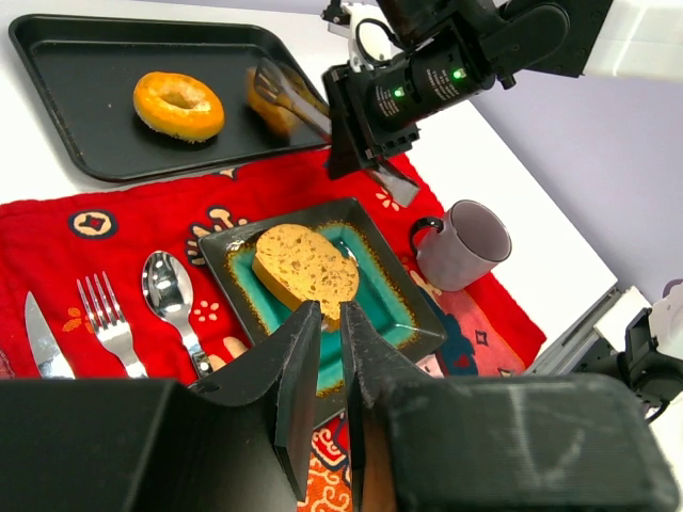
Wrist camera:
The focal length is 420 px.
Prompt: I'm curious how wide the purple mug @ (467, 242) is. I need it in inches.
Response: approximately 4.5 in

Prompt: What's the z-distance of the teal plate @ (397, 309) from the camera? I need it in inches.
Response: approximately 18.4 in

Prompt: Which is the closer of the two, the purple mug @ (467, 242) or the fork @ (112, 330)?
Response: the fork

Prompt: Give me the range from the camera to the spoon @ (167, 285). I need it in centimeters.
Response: approximately 36.2 cm

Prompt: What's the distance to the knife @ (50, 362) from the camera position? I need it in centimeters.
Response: approximately 30.7 cm

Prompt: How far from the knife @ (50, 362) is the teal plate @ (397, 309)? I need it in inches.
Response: approximately 12.7 in

